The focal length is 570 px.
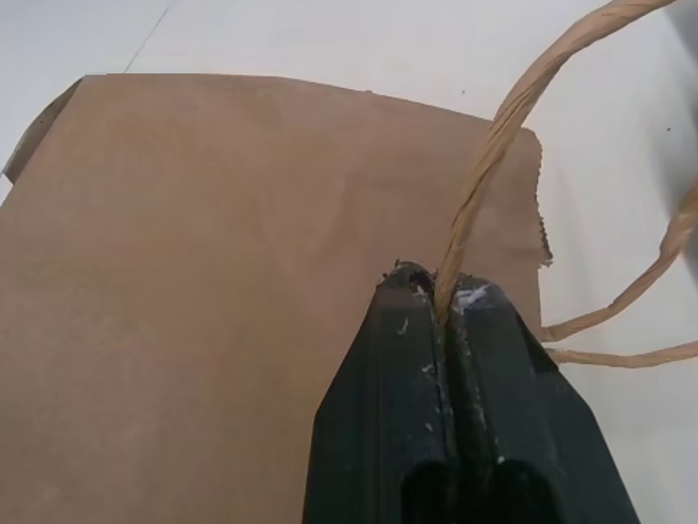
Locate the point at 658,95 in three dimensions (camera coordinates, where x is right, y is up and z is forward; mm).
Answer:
(141, 76, 246)

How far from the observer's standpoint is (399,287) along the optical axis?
0.081 m

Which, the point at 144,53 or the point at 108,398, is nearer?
the point at 108,398

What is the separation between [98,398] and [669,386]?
0.518 ft

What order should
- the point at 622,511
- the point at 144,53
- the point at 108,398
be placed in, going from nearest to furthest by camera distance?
the point at 622,511
the point at 108,398
the point at 144,53

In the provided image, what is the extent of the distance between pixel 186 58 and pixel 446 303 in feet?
1.233

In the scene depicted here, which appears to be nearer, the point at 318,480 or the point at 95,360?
the point at 318,480

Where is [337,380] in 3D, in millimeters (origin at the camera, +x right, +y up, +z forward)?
(-1, -14, 69)

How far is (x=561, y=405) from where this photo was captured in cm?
6.3

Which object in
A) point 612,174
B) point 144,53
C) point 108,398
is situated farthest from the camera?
point 144,53

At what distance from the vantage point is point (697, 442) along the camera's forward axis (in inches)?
6.22

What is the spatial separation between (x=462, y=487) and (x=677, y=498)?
0.125 meters

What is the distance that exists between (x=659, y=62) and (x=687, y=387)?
0.552ft

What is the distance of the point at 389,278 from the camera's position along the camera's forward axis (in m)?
0.084

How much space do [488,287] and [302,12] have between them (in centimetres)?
36.4

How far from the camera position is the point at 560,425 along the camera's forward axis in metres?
0.061

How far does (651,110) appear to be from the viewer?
0.242m

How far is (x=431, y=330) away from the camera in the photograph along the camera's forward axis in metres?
0.073

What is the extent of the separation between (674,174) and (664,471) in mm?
120

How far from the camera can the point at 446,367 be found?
0.072 metres

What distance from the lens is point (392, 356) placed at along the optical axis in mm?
69

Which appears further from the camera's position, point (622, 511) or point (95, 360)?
point (95, 360)

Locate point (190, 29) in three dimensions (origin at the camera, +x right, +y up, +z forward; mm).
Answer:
(-120, 177, 429)
